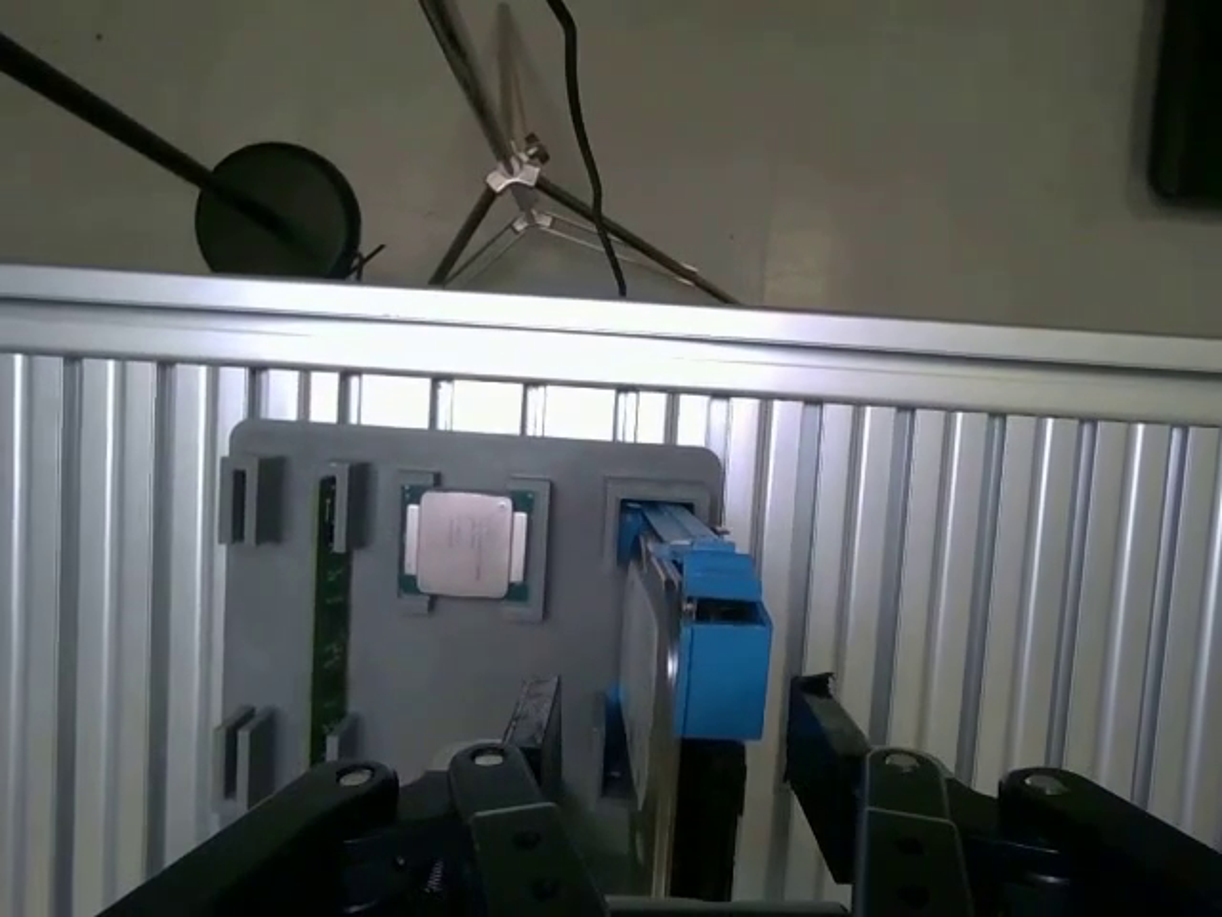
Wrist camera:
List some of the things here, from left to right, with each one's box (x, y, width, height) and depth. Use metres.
1. black round stand base: [195, 141, 166, 138]; 1.069 m
2. gray plastic board: [216, 420, 506, 407]; 0.317 m
3. green RAM stick: [309, 476, 42, 288]; 0.298 m
4. black tripod: [420, 0, 317, 304]; 0.768 m
5. blue plastic bracket: [619, 502, 152, 239]; 0.167 m

